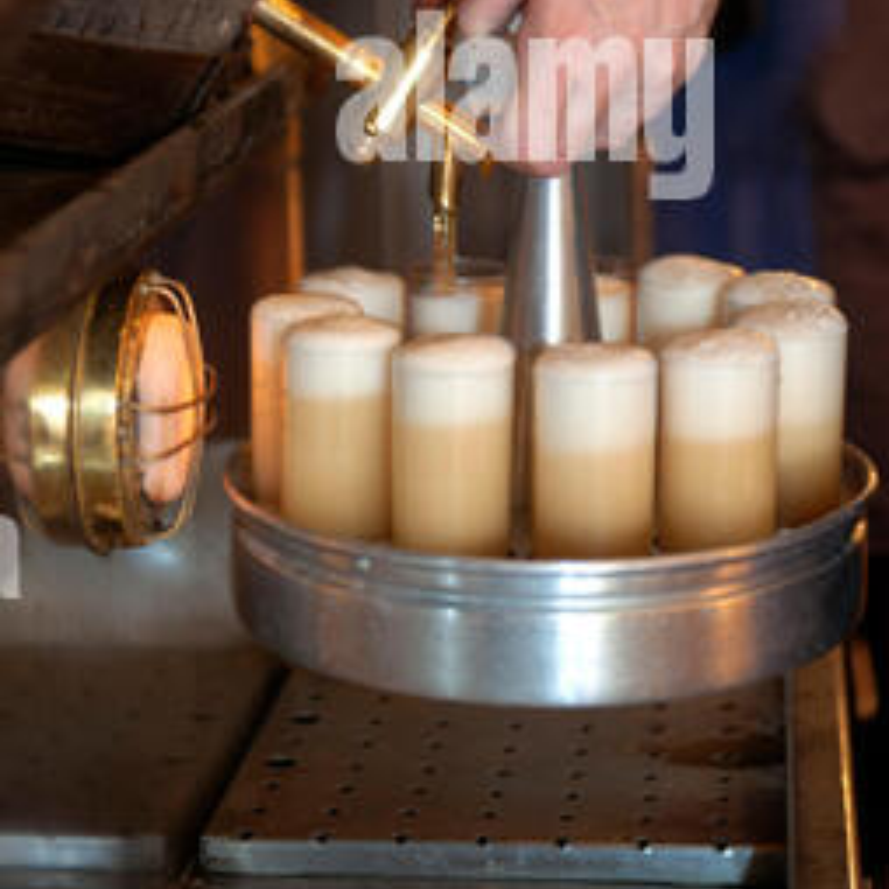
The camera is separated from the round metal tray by 1102mm.
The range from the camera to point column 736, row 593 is 1127mm.
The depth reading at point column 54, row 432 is 1152mm.
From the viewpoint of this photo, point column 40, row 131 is 1096mm away.
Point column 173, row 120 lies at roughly 1150mm from the camera.
